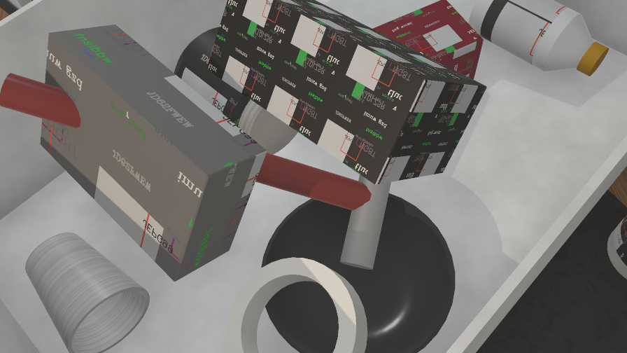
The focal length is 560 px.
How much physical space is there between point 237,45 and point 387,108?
0.133 meters

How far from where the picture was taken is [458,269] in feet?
1.547

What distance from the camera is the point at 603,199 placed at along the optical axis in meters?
0.496

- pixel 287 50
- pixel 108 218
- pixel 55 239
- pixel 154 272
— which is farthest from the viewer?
pixel 108 218

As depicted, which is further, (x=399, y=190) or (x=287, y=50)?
(x=399, y=190)

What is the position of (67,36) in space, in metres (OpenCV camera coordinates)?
(-0.172, -0.098, 0.394)

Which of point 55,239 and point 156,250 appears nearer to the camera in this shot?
point 156,250

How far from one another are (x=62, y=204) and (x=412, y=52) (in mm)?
356

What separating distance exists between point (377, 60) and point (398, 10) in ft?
1.087

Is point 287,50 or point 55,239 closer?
point 287,50

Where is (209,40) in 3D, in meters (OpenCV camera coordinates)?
(-0.094, -0.123, 0.511)

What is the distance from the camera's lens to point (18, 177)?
51.8 centimetres

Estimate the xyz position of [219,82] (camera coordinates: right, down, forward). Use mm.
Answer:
(-82, -82, 492)

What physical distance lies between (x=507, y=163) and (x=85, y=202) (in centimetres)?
39.9

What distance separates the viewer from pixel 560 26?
526 mm

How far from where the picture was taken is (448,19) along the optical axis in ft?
1.691

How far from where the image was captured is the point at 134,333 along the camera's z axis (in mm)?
464

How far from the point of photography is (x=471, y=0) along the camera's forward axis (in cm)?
63.7

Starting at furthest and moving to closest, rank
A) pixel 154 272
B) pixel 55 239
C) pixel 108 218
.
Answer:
pixel 108 218, pixel 154 272, pixel 55 239

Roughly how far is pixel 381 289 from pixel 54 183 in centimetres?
33.0

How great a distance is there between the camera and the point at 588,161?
516 mm

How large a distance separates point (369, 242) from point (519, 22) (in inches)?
10.69

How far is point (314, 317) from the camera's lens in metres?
0.454
